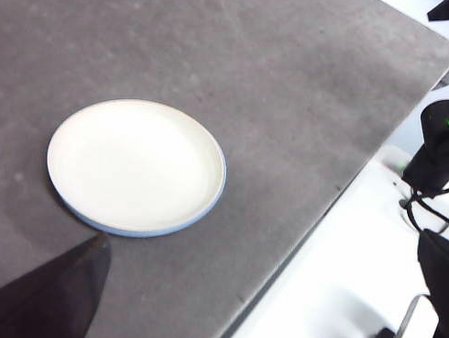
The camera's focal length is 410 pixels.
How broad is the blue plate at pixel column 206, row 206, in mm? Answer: 211 millimetres
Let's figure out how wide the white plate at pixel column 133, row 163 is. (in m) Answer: 0.209 metres
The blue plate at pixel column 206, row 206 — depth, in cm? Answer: 50.7 centimetres
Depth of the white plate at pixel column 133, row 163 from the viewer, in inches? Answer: 20.9 inches
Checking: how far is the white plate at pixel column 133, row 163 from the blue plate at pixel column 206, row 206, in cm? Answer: 11.3 centimetres
